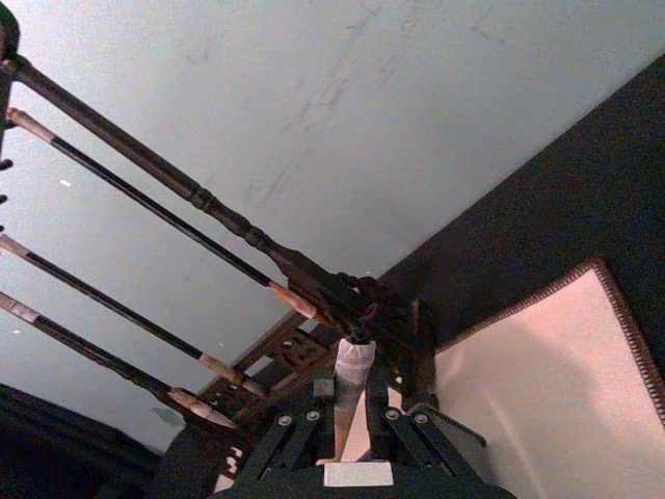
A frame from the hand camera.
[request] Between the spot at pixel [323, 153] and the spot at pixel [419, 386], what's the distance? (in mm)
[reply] 234
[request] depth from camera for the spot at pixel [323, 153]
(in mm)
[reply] 401
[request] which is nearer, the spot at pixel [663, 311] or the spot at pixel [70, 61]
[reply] spot at pixel [663, 311]
